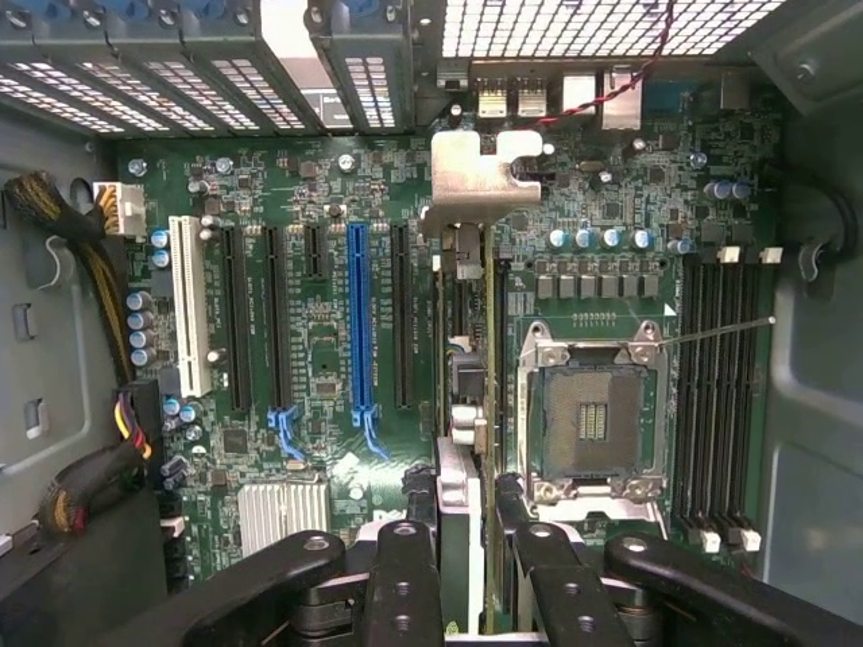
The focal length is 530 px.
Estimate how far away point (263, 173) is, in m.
0.25
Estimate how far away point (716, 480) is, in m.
0.27
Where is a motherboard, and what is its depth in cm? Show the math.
Location: (313, 337)
Edges: (134, 348), (757, 319)
Size in pixels = √((757 - 134)² + (348 - 319)²) = 624 px
Real size ≈ 30.9 cm
Distance from the camera = focal length · real size / size in pixels = 530 · 30.9 / 624 = 26.2 cm
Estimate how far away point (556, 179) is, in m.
0.25
